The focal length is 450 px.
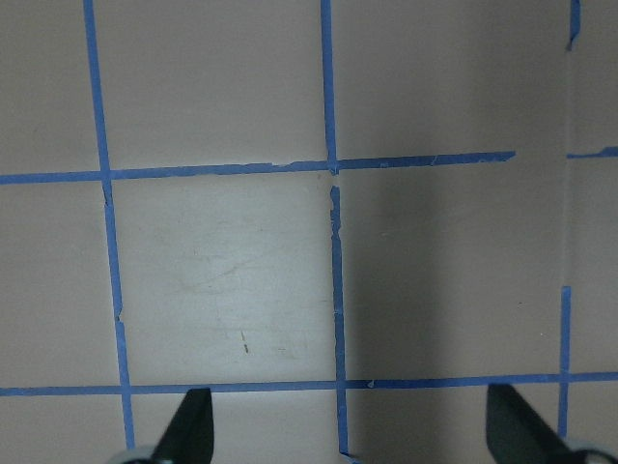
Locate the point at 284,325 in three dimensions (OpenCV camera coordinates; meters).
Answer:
(-0.030, 0.100, 0.488)

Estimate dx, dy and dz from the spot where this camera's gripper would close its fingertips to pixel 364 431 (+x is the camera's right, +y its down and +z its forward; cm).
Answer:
(4.6, 16.3, 33.9)

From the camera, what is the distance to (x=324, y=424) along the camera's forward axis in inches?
19.70

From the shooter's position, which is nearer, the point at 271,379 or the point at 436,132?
the point at 436,132

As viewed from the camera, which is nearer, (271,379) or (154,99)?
(154,99)

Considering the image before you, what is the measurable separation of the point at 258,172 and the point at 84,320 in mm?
254

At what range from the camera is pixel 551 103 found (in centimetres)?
45.0

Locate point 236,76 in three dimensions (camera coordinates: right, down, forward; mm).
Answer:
(-77, -160, 458)

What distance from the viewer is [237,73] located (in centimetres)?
45.7

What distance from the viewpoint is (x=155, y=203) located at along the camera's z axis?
477 millimetres

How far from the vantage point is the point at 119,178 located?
1.557 ft

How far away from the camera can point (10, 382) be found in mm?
507

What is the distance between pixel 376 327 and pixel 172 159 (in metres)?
0.281

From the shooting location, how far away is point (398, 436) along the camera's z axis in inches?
19.64

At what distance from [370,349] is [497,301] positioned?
14.5 cm

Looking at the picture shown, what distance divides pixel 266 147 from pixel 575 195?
0.322 metres

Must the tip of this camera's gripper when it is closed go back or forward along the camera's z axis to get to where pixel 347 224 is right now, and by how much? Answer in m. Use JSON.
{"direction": "forward", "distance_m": 0.312}

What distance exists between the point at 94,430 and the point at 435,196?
46.3 centimetres

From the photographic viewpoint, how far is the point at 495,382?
48.7 centimetres

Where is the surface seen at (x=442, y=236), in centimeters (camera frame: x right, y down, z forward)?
(13.8, 0.3, 47.1)

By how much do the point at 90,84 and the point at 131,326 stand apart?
26.0 cm

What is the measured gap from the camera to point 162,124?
46.6 cm

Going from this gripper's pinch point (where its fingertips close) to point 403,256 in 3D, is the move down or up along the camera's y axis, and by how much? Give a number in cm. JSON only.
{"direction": "up", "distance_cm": 3.3}

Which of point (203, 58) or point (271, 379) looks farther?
point (271, 379)

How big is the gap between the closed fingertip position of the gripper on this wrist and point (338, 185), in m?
0.326
